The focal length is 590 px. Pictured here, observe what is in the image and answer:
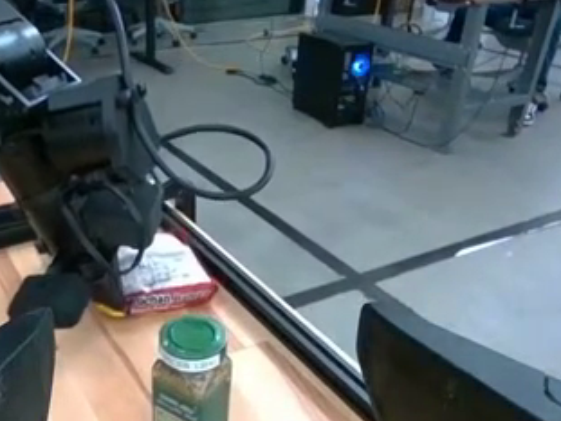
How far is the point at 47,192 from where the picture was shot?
435 mm

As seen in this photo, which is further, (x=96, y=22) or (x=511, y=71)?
(x=96, y=22)

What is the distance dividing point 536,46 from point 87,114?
143.75 inches

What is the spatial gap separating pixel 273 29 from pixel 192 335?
562.4 cm

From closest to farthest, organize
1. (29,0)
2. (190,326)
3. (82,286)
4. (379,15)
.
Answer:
(190,326)
(82,286)
(379,15)
(29,0)

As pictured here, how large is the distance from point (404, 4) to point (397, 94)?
0.516m

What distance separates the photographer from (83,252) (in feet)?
1.542

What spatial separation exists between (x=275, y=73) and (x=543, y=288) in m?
2.840

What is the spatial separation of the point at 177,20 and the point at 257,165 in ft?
9.661

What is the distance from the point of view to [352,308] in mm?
2092

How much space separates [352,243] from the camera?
8.213 feet

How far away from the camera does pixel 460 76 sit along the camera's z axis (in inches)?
129.62

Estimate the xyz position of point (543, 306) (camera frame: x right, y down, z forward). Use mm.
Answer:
(894, 337, 2230)

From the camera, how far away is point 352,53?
354.4 cm

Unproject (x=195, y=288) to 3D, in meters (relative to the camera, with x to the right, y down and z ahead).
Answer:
(-0.085, 0.077, 0.579)

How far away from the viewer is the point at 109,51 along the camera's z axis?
16.124 feet

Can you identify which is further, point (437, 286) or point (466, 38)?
point (466, 38)

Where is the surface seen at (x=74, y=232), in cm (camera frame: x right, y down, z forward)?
(-16.7, 1.7, 45.7)

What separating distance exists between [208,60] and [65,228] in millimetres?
4687

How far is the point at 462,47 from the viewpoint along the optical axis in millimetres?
3241

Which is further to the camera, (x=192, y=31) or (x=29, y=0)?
(x=192, y=31)

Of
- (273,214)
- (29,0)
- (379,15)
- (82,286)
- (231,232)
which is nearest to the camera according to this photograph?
(82,286)

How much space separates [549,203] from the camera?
3.010 metres
